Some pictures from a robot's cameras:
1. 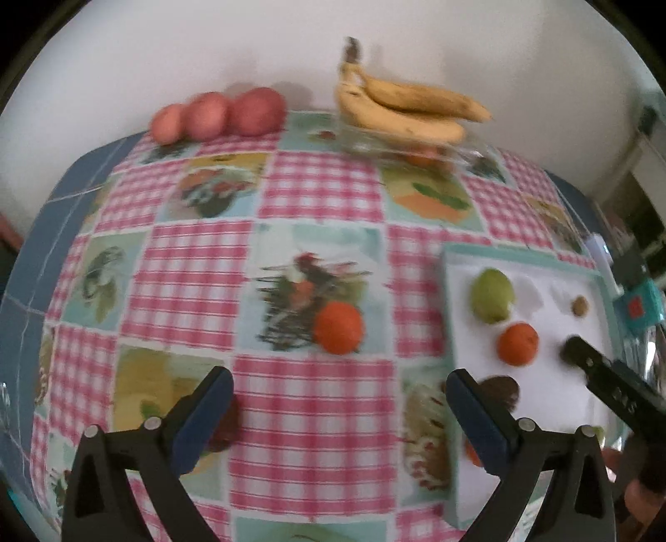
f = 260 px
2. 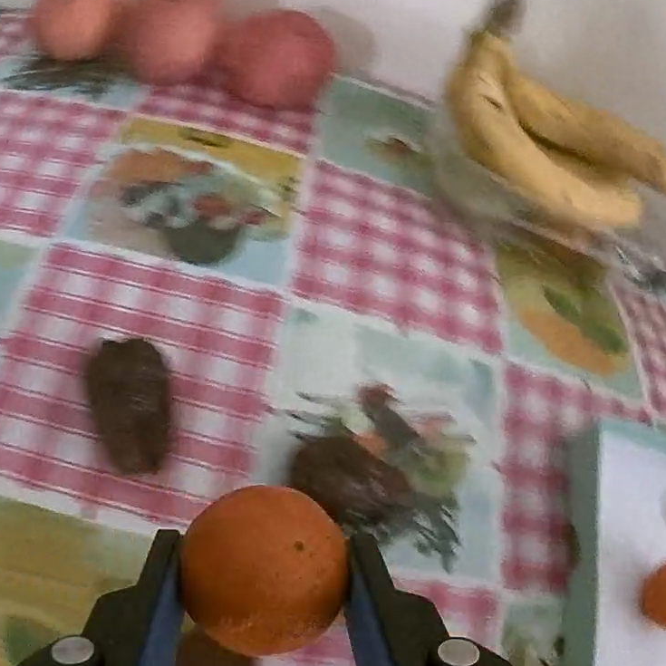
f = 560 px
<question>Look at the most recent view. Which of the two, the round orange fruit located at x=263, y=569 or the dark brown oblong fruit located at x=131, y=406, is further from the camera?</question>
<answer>dark brown oblong fruit</answer>
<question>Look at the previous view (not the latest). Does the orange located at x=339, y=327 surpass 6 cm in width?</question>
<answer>no</answer>
